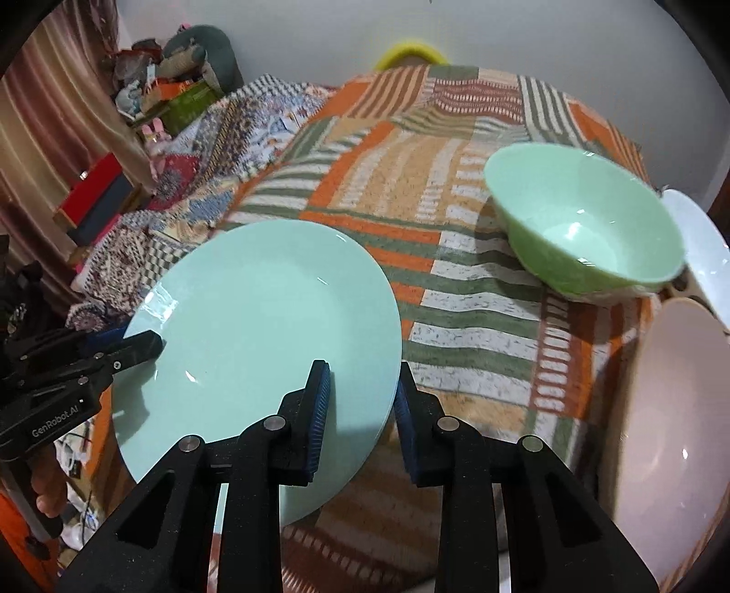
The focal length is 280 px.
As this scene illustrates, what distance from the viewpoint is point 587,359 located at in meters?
0.12

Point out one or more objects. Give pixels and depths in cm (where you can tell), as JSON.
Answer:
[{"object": "white dish", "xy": [698, 246]}, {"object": "green bowl", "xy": [584, 228], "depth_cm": 15.2}, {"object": "large pale pink dish", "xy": [671, 438]}, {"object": "toy", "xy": [183, 59]}]

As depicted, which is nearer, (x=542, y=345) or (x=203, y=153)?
(x=542, y=345)

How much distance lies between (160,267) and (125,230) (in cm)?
23.4

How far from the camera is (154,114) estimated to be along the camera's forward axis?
85.2 cm

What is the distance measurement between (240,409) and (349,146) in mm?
277

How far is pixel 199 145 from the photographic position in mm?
615

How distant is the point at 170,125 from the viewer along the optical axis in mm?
921

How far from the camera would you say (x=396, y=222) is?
8.06 inches

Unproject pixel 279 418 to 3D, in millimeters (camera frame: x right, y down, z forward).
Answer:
(-23, 34, 77)

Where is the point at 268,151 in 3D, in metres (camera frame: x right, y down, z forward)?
(-0.191, -0.331, 0.528)

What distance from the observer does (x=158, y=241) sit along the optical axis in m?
0.45

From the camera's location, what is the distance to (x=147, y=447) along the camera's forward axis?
0.376 ft

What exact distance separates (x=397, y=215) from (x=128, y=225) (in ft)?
2.25

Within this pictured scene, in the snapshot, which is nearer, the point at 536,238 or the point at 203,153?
the point at 536,238

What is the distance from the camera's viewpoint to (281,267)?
15.8 centimetres

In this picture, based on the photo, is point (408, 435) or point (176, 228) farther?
point (176, 228)

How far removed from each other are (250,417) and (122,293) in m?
0.58
